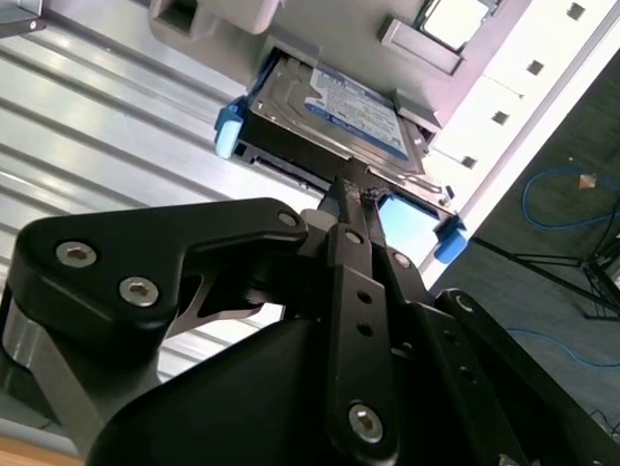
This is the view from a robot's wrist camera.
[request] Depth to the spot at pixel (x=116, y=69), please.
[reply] 32.2 centimetres.
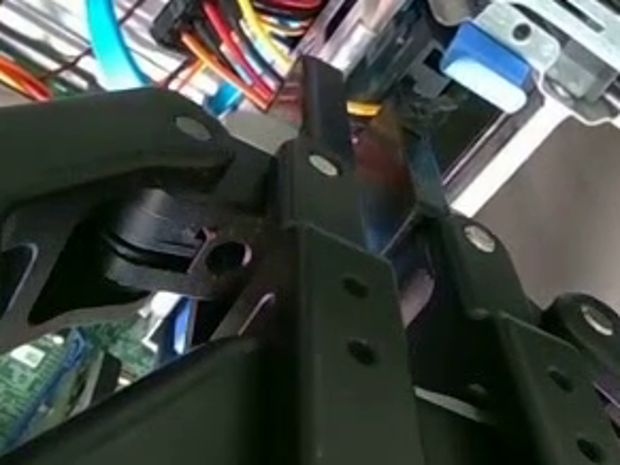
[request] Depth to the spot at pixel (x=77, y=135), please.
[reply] 9.8 centimetres.
